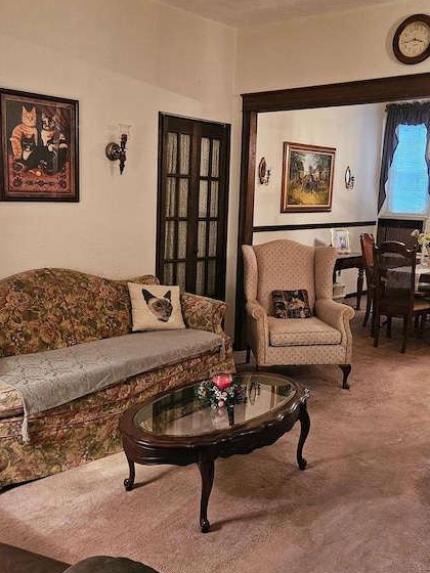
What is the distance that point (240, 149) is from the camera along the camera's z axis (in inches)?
218

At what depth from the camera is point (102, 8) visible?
4.31m

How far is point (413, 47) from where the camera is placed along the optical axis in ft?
14.2

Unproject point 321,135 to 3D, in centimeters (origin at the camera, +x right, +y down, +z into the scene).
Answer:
(128, -181, 723)

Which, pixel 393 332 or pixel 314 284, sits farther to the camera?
pixel 393 332

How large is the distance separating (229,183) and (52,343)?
240cm

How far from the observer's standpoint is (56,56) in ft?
13.4

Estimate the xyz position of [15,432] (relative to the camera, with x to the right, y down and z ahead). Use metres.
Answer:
(-0.98, 0.72, 3.01)

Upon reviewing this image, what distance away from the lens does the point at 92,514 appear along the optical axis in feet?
9.27

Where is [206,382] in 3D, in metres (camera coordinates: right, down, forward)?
(-0.05, 0.52, 3.26)

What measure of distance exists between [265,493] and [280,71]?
3.53m

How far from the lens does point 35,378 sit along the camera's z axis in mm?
3189

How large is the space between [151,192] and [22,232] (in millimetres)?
1189

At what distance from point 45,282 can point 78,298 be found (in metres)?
0.25

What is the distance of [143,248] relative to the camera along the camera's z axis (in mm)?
4884

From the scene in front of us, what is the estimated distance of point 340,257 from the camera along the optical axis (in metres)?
7.03

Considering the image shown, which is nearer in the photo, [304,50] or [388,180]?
[304,50]

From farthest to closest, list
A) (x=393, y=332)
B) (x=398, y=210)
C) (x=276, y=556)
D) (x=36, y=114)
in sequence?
(x=398, y=210), (x=393, y=332), (x=36, y=114), (x=276, y=556)

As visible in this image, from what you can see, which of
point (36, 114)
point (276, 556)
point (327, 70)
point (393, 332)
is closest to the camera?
point (276, 556)

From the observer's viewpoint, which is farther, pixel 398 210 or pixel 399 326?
pixel 398 210

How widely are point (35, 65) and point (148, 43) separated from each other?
1.05 metres

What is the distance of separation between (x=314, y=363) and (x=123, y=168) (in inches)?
82.2

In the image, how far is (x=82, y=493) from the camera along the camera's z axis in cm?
302
